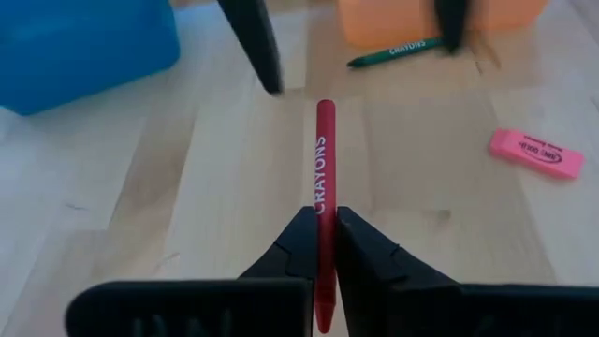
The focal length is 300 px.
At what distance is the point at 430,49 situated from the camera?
0.267 m

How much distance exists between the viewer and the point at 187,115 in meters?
0.268

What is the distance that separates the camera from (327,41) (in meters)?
0.291

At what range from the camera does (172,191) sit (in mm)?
230

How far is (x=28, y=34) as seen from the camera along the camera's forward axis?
243 millimetres

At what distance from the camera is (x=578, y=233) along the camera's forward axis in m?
0.175

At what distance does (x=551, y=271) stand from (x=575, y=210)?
44 millimetres

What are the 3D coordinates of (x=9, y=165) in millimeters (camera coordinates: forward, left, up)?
(268, 261, 6)

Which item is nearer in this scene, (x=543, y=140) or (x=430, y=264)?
(x=430, y=264)

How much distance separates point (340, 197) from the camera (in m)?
0.208

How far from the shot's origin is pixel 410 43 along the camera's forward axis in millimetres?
265

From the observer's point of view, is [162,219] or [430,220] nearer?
[430,220]

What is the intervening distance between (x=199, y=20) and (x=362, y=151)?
253 millimetres

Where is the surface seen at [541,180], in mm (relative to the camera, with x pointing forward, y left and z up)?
(194, -154, -6)

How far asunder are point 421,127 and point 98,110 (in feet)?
0.959

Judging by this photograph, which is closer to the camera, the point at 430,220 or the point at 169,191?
the point at 430,220

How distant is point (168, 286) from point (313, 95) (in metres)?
0.238
